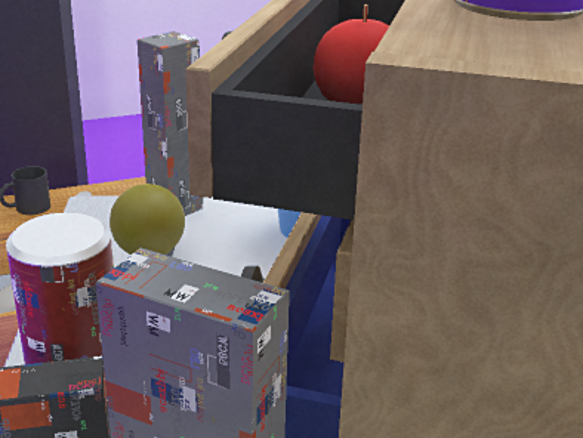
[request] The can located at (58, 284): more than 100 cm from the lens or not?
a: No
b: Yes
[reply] a
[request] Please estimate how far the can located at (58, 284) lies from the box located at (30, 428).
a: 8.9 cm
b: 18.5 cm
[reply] a
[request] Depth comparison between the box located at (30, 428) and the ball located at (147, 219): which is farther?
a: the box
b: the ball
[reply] b
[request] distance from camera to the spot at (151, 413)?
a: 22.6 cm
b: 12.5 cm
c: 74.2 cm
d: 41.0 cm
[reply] d
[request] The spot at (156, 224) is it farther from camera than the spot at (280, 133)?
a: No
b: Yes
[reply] b
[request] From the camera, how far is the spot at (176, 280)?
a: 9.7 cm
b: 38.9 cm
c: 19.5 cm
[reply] b
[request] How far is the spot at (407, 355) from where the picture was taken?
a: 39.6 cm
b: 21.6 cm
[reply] a
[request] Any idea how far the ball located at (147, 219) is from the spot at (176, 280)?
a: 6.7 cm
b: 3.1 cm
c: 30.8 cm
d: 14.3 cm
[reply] c
